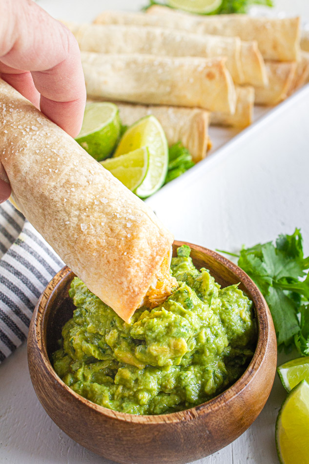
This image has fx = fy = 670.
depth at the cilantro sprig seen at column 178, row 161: 39 cm.
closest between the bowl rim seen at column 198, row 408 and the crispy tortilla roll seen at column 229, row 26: The bowl rim.
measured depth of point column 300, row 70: 47 cm.
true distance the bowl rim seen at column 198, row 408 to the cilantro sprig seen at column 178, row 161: 18 cm.
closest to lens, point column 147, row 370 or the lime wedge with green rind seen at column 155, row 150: Point column 147, row 370.
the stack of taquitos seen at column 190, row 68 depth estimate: 42 cm.
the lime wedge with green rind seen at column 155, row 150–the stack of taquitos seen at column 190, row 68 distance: 7 cm.
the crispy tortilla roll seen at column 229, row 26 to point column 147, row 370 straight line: 31 cm.
